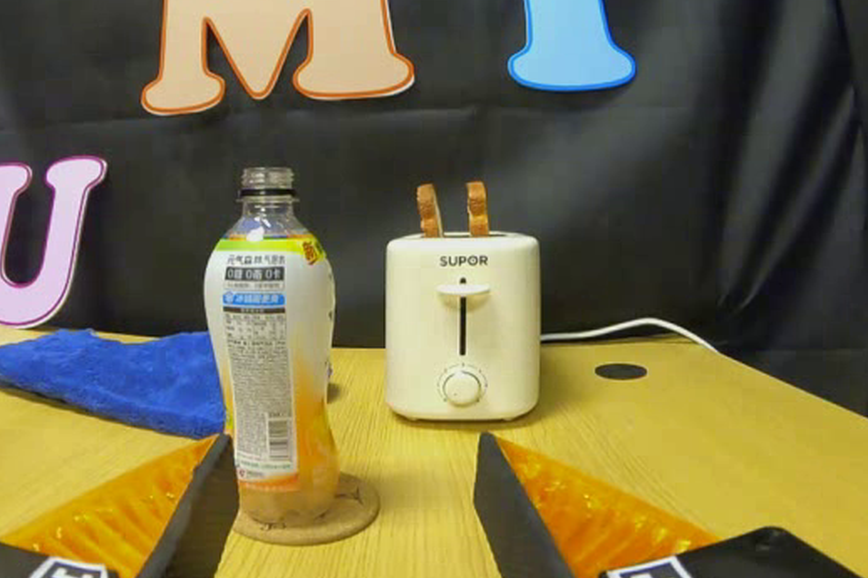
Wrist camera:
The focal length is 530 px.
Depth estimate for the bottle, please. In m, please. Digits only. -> 0.231
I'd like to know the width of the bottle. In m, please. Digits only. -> 0.056
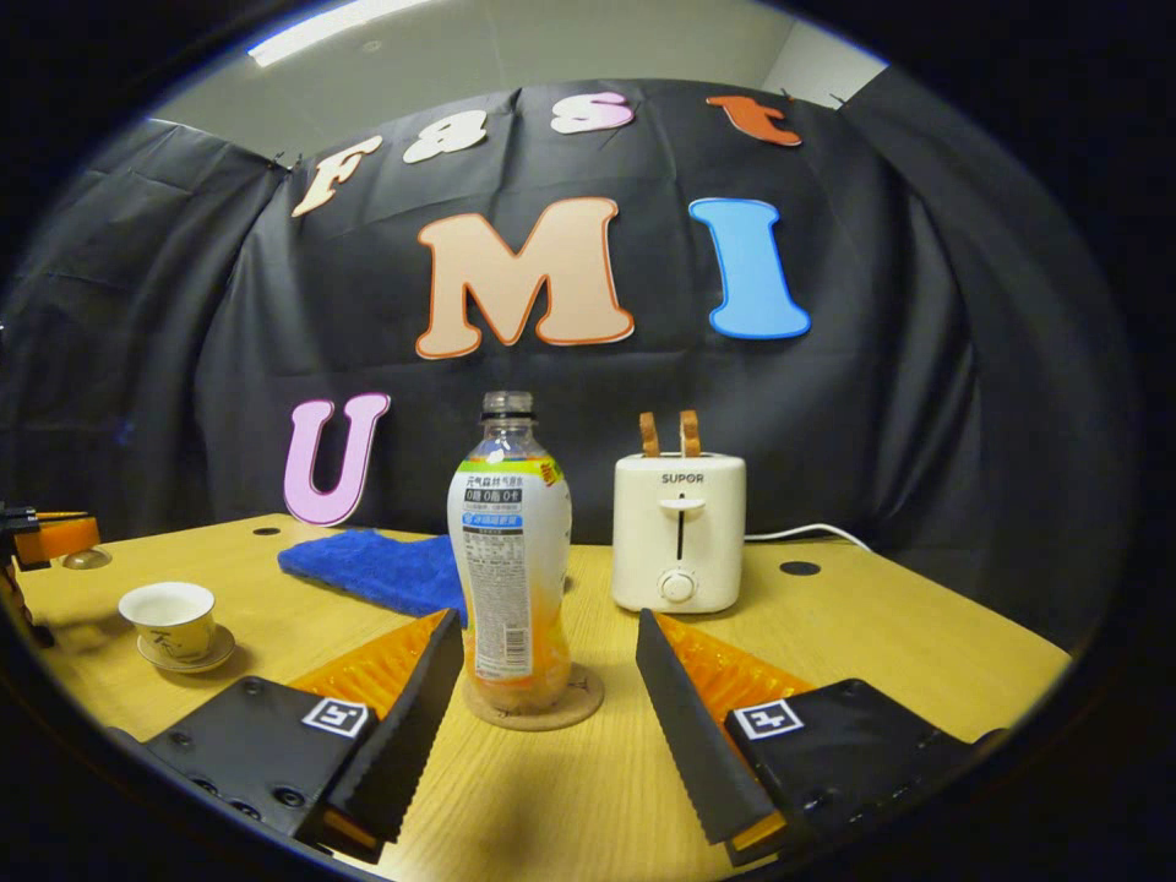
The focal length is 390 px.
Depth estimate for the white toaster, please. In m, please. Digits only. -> 0.329
